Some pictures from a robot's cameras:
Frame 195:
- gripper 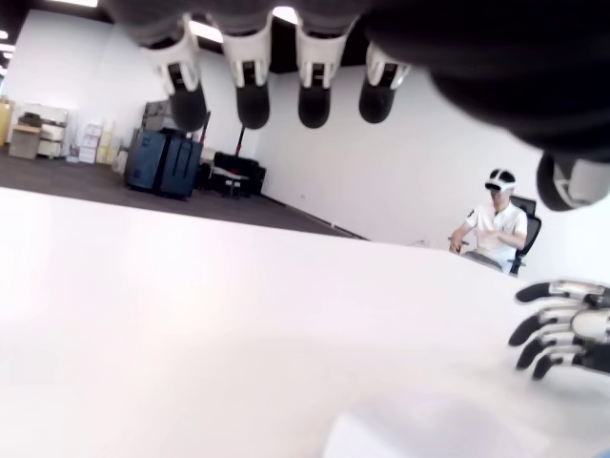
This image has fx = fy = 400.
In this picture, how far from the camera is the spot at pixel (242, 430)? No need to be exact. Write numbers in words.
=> one hundred thirty-two millimetres
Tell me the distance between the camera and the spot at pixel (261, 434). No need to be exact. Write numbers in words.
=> one hundred thirty-three millimetres
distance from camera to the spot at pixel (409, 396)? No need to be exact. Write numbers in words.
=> one hundred thirty-one millimetres
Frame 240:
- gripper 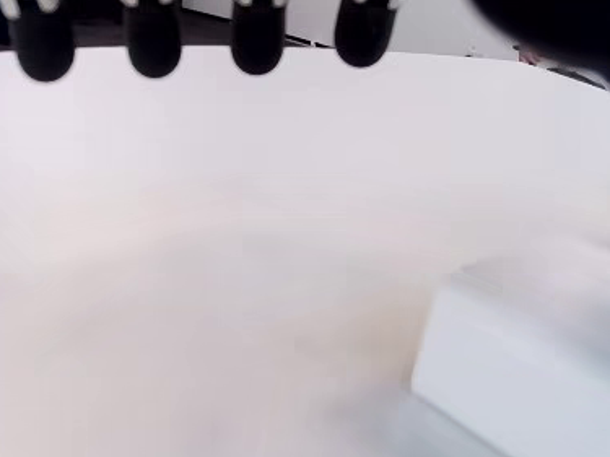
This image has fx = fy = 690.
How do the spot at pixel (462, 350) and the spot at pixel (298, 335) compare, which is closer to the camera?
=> the spot at pixel (462, 350)
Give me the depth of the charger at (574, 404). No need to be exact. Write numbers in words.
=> one hundred ten millimetres
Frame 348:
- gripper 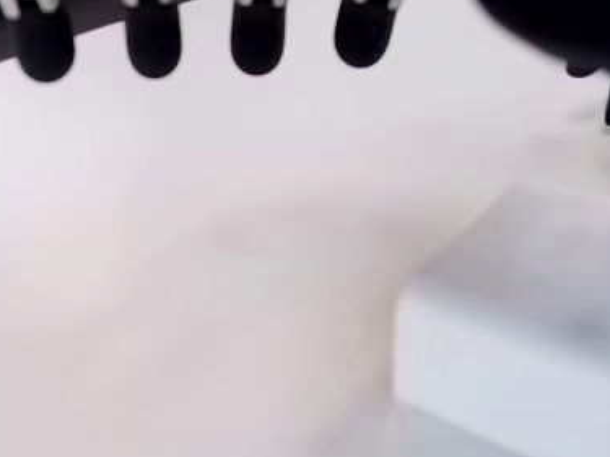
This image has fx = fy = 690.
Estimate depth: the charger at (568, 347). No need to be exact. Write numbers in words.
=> one hundred two millimetres
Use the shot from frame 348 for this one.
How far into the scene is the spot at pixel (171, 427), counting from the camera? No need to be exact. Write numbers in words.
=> one hundred thirty-one millimetres
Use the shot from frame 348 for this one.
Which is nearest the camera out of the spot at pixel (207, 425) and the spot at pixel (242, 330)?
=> the spot at pixel (207, 425)
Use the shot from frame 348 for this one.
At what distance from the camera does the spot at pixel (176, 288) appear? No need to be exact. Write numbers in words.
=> one hundred seventy-eight millimetres
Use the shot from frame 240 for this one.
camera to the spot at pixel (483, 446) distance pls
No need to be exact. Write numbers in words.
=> one hundred twenty-five millimetres
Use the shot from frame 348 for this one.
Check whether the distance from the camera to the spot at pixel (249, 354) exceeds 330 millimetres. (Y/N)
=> N
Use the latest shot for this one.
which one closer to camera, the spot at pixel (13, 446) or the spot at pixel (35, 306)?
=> the spot at pixel (13, 446)
